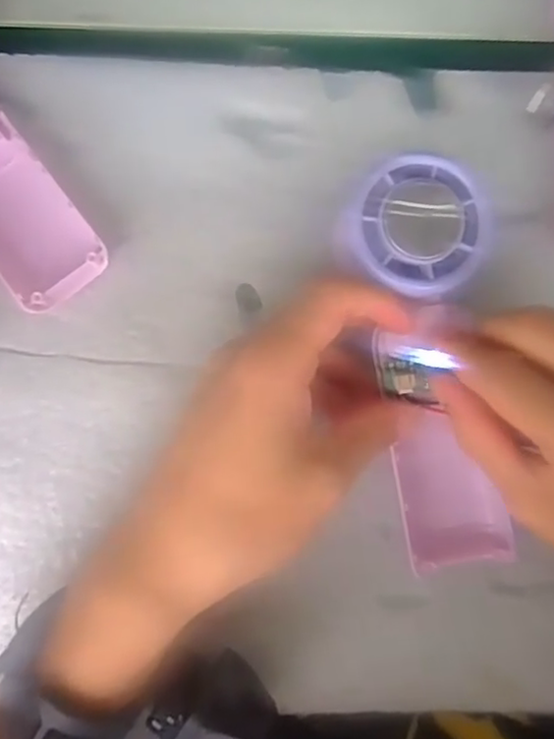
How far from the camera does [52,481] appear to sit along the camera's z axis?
27.8cm

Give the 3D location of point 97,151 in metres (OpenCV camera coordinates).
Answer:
(-0.084, -0.101, 0.285)

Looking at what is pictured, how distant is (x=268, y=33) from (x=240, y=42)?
17 millimetres

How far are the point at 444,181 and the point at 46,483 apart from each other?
205 mm

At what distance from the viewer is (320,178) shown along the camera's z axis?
293mm

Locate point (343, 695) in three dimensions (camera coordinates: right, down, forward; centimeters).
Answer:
(2.6, 12.9, 27.6)

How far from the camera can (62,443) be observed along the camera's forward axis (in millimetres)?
279

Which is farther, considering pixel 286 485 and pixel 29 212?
pixel 29 212

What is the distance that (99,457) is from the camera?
27.9 centimetres

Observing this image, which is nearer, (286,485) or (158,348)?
(286,485)

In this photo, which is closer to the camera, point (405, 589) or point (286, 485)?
point (286, 485)

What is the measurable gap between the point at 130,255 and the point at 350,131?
120 millimetres

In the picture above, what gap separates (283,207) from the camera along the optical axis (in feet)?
0.961

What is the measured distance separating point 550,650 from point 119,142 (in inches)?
11.27

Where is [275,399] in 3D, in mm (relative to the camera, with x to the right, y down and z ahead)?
(-1, 9, 219)

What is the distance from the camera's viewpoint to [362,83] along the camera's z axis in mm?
297

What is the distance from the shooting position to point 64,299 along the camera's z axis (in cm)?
28.2

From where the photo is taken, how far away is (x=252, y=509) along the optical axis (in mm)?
219

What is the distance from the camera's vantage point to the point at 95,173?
284 millimetres

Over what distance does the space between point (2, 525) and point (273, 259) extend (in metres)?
0.162

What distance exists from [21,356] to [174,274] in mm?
75
